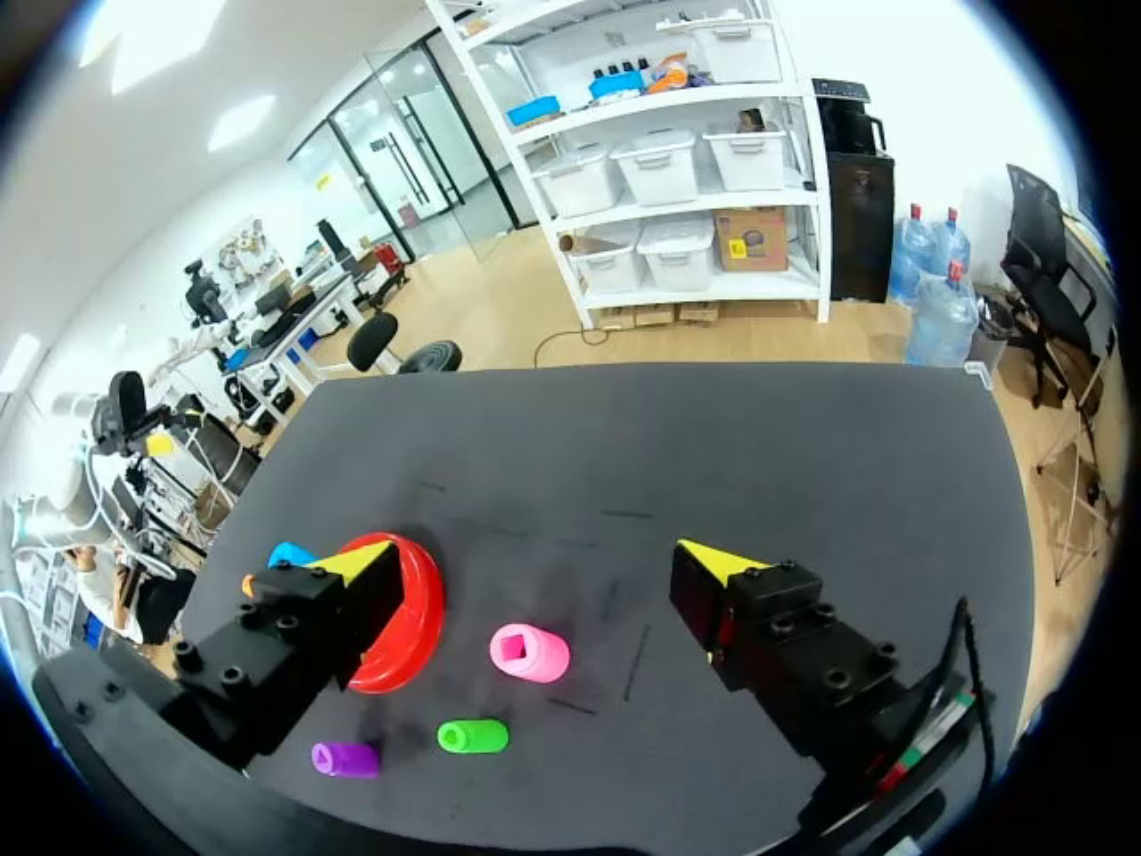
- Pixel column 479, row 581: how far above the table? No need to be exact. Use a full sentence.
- Pixel column 479, row 581 is 0 centimetres above the table.
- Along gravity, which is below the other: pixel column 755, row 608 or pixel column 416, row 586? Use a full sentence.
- The one that's lower is pixel column 416, row 586.
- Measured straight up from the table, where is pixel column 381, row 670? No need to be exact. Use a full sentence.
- Measured up from the table, pixel column 381, row 670 is at 2 centimetres.
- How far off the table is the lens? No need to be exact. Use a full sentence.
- The camera is 28 centimetres above the table.
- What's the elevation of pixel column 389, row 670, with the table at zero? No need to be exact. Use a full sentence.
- Relative to the table, the height of pixel column 389, row 670 is 2 centimetres.
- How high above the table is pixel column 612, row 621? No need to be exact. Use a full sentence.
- Relative to the table, the height of pixel column 612, row 621 is 0 centimetres.
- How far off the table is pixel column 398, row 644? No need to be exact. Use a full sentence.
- Measured up from the table, pixel column 398, row 644 is at 2 centimetres.
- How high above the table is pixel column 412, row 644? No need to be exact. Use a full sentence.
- Pixel column 412, row 644 is 2 centimetres above the table.
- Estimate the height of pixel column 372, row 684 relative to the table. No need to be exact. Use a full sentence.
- Measured up from the table, pixel column 372, row 684 is at 2 centimetres.
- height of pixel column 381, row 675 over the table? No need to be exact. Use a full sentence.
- Measured up from the table, pixel column 381, row 675 is at 2 centimetres.
